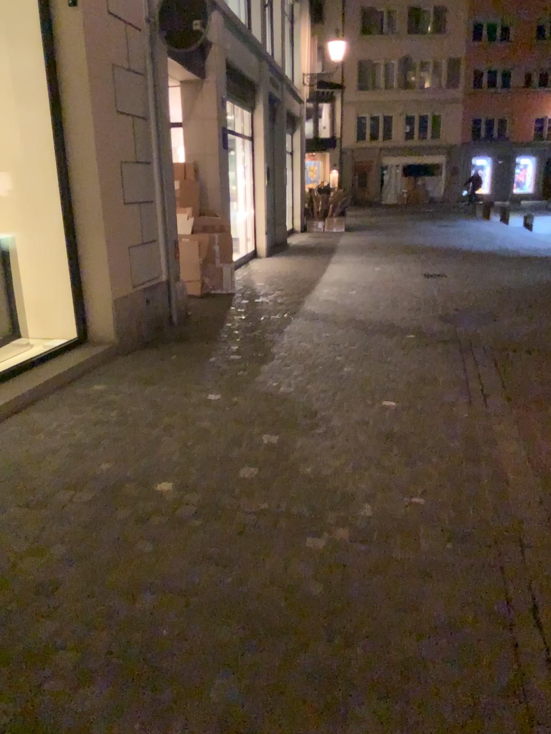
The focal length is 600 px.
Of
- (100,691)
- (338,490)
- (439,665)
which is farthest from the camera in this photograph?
(338,490)

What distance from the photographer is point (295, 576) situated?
7.30 feet

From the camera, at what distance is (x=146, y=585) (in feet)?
7.11

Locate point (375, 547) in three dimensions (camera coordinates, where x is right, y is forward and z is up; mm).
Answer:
(404, 2402, -750)

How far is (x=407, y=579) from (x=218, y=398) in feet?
6.89

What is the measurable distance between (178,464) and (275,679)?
150 centimetres

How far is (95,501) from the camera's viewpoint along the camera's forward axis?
2.73m

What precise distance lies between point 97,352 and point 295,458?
94.6 inches

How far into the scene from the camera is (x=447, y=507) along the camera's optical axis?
270cm

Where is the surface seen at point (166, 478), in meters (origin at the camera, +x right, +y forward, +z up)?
(-0.53, 2.96, -0.59)

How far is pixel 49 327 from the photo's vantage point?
4.88m

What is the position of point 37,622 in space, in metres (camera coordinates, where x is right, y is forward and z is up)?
(-0.78, 1.98, -0.86)

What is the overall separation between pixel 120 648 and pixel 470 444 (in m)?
2.21

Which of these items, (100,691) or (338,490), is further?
(338,490)

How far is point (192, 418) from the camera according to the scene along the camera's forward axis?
146 inches

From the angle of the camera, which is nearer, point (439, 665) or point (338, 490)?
point (439, 665)

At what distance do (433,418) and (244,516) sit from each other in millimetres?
1586

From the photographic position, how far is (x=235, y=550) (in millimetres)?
2385

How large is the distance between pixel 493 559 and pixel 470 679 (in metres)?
0.66

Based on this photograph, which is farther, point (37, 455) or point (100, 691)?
point (37, 455)

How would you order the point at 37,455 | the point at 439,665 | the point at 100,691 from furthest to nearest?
the point at 37,455 → the point at 439,665 → the point at 100,691

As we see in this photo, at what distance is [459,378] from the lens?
4500mm

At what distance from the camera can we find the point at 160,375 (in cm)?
450
